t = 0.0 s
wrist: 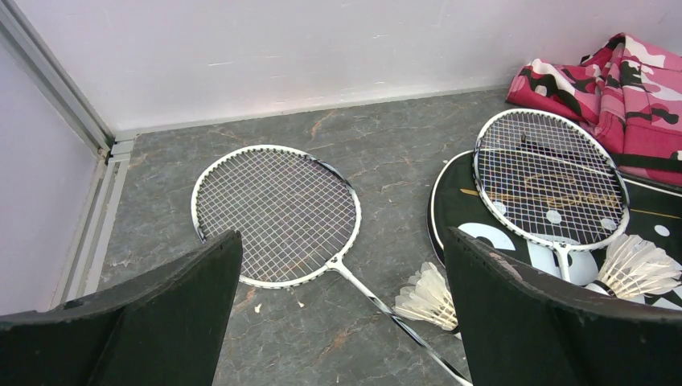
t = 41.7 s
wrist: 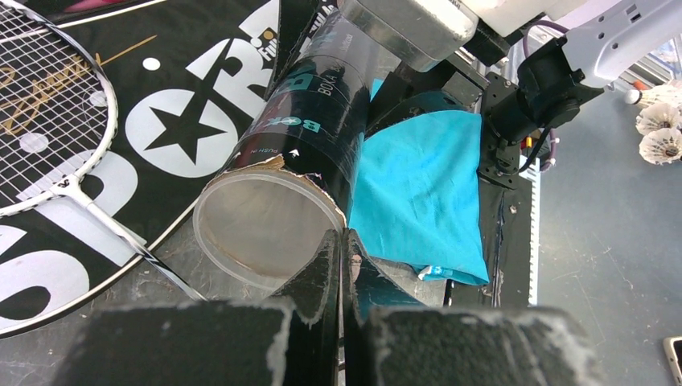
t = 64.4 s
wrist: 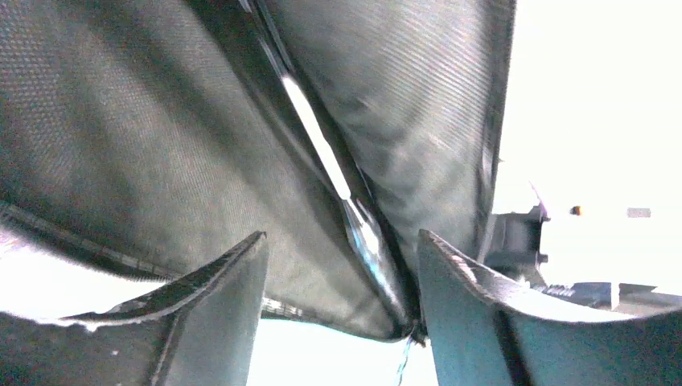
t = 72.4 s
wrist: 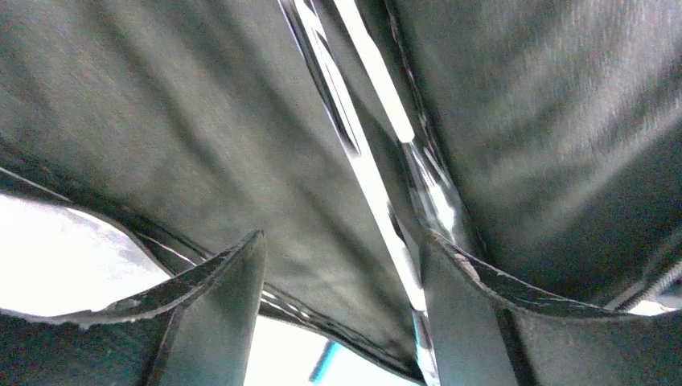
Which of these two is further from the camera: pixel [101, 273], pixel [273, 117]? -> pixel [273, 117]
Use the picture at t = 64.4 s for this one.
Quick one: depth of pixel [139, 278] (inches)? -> 7.3 inches
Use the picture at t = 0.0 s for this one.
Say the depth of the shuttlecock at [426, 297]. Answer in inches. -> 13.2 inches
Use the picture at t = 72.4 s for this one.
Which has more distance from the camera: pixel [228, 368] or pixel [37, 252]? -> pixel [37, 252]
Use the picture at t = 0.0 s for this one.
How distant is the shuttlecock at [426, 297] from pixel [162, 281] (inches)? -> 11.3 inches
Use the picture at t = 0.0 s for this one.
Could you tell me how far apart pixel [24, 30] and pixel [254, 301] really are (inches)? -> 17.3 inches
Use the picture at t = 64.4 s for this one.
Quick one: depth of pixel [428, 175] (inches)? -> 8.5 inches
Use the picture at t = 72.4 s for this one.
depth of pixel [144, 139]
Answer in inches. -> 6.1 inches
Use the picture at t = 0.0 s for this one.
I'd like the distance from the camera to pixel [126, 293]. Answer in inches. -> 3.2 inches
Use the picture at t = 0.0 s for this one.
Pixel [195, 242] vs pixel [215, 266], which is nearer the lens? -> pixel [215, 266]
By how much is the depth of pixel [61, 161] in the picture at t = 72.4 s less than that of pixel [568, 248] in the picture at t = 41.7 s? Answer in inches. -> 14.0 inches
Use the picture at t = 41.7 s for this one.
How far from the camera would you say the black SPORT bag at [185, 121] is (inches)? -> 13.7 inches
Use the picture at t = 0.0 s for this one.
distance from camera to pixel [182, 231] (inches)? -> 17.4 inches
